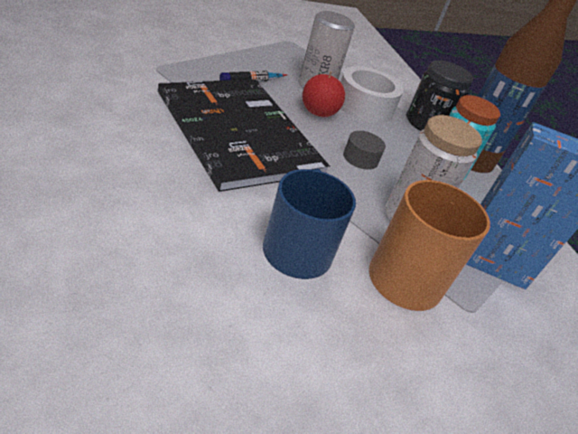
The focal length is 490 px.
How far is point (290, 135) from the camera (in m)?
0.695
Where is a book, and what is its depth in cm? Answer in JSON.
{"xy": [238, 132], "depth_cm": 67.0}
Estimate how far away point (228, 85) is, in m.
0.761
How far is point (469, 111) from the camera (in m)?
0.654
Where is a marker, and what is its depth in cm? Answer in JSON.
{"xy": [251, 75], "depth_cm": 80.2}
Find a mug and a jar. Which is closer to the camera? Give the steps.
Mug: pixel (424, 250), depth ~ 46.7 cm
Jar: pixel (438, 92), depth ~ 77.2 cm
Comparison: 46.7 < 77.2
Closer to the camera: mug
